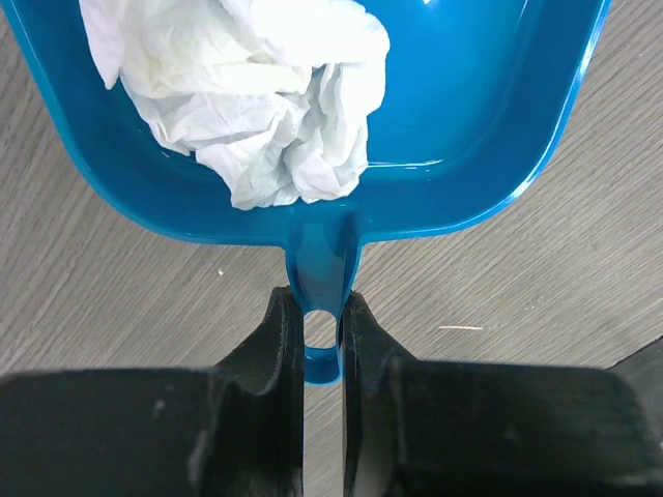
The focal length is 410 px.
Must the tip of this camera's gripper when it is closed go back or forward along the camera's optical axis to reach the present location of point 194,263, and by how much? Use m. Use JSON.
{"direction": "forward", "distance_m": 0.028}

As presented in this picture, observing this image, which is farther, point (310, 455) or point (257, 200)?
point (310, 455)

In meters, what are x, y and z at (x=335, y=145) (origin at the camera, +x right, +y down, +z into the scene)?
(0.001, -0.024, 0.091)

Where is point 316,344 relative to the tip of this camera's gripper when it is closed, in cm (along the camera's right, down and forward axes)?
(-0.5, 3.0, 5.9)

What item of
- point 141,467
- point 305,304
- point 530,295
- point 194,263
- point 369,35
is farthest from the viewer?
point 530,295

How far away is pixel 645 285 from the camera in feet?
0.677

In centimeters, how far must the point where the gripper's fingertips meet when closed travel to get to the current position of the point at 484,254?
8.4

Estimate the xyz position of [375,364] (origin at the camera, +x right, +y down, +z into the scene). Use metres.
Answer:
(0.009, 0.023, 0.081)

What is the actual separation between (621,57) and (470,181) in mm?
89

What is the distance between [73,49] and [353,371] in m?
0.093

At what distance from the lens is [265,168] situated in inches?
3.86

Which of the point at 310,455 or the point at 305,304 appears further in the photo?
the point at 310,455

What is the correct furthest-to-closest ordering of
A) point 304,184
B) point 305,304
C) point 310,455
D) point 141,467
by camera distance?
point 310,455 > point 305,304 > point 304,184 > point 141,467

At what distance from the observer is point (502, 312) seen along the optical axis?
0.208m

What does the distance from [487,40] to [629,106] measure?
90mm

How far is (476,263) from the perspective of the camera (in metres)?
0.189

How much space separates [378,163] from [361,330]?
0.164ft

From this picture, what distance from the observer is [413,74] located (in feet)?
0.351

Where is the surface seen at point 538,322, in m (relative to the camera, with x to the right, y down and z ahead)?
(0.109, 0.038, 0.215)

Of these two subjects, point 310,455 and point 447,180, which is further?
point 310,455

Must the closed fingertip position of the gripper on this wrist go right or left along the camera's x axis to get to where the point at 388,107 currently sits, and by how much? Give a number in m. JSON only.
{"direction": "right", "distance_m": 0.019}

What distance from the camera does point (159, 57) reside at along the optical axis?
0.262 ft

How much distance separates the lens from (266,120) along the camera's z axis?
0.087 meters

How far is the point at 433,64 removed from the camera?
0.106 meters

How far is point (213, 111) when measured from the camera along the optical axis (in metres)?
0.087

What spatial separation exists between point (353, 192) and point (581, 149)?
0.107m

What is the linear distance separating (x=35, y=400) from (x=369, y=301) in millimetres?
170
